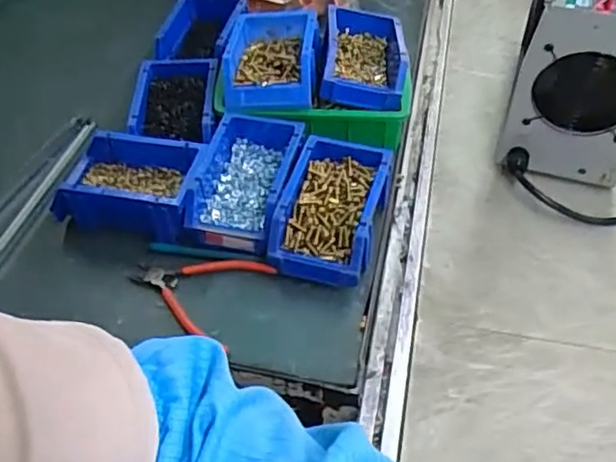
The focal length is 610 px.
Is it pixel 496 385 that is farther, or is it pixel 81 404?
pixel 496 385

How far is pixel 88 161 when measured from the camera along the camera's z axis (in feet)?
2.47

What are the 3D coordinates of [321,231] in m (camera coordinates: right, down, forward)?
(0.015, 0.000, 0.656)

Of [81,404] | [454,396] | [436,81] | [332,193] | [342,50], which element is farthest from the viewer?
[436,81]

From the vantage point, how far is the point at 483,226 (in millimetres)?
745

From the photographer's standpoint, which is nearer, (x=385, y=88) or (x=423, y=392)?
(x=423, y=392)

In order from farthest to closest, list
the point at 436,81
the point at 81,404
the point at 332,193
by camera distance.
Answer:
the point at 436,81
the point at 332,193
the point at 81,404

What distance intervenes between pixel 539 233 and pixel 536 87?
0.569ft

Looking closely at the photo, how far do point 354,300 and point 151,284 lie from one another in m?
0.22

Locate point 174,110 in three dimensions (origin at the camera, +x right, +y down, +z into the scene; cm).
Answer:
(-17.2, -15.6, 79.8)

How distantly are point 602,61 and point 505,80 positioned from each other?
0.30 m

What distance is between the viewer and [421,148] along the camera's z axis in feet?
2.78

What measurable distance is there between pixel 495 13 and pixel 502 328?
26.81 inches

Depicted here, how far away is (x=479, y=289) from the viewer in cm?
67.8

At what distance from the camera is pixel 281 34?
2.737 ft

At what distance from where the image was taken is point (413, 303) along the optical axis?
0.67 metres

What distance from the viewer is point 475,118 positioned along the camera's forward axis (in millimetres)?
874

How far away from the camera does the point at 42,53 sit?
1.03 metres

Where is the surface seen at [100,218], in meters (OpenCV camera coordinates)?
(-0.235, -0.015, 0.707)

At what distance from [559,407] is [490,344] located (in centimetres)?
8.7

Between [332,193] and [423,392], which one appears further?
[332,193]

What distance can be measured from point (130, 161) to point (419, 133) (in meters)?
0.39

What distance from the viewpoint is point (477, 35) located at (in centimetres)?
103.0
